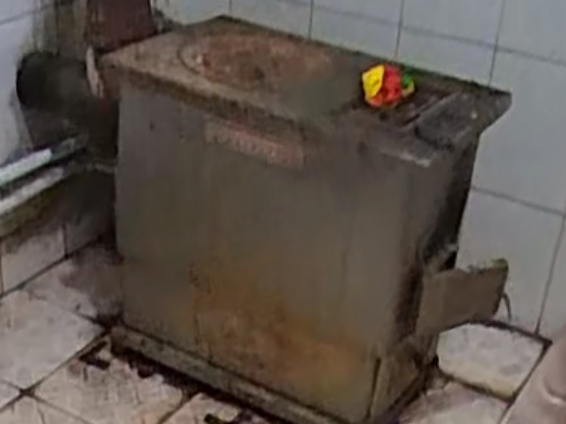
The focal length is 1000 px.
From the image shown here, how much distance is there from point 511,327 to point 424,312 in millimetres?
476

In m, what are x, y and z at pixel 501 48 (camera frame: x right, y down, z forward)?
(0.400, -0.300, 1.848)

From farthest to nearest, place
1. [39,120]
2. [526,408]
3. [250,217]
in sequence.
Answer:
[39,120] > [250,217] > [526,408]

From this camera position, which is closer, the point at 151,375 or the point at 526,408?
the point at 526,408

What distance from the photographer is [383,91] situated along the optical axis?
162.7 cm

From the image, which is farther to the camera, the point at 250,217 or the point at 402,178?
the point at 250,217

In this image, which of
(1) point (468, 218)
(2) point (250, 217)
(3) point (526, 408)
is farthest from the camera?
(1) point (468, 218)

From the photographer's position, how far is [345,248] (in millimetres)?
1692

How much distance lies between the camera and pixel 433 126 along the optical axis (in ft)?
4.98

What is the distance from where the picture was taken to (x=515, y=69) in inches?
72.98

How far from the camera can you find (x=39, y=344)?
1885 mm

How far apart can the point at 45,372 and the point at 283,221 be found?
1.771ft

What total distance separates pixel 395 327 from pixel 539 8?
639mm

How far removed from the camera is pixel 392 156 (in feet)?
4.67

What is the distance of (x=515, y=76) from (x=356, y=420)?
69.4 centimetres

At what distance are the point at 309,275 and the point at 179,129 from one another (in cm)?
33.8

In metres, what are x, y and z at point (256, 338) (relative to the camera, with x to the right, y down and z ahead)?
(-0.047, 0.221, 1.741)

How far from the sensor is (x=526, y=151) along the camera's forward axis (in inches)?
75.66

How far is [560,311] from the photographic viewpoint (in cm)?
207.5

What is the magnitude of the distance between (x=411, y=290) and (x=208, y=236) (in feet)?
1.18

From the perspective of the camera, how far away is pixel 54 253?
6.815 feet

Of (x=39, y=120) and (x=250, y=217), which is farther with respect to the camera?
(x=39, y=120)

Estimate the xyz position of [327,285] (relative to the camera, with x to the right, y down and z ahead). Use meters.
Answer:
(0.077, 0.127, 1.715)
